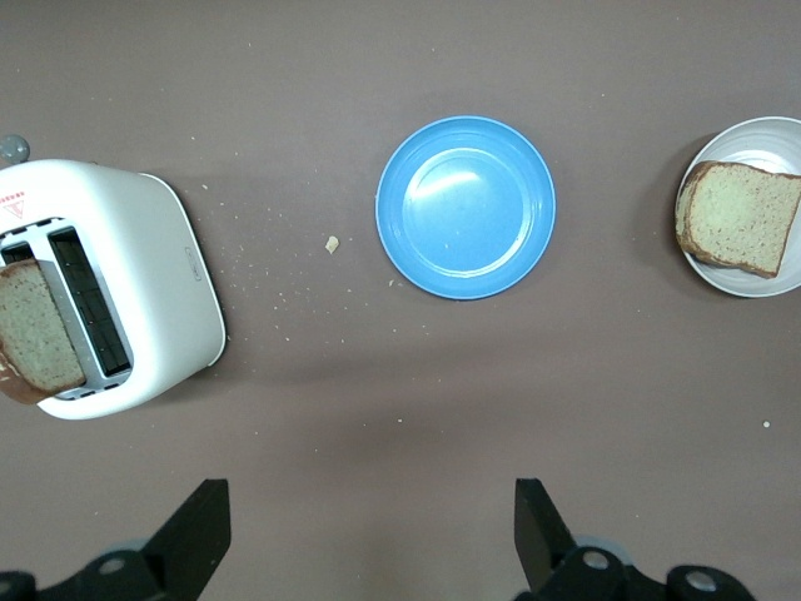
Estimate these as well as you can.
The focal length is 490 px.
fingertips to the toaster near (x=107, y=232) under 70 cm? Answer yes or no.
Yes
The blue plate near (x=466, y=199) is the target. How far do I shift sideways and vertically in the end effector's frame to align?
Right: 7.9 cm, then up: 14.7 cm
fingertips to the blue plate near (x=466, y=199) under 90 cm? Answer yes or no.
Yes
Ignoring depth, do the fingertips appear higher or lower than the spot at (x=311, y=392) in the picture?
Lower
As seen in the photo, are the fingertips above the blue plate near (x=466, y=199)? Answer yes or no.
No
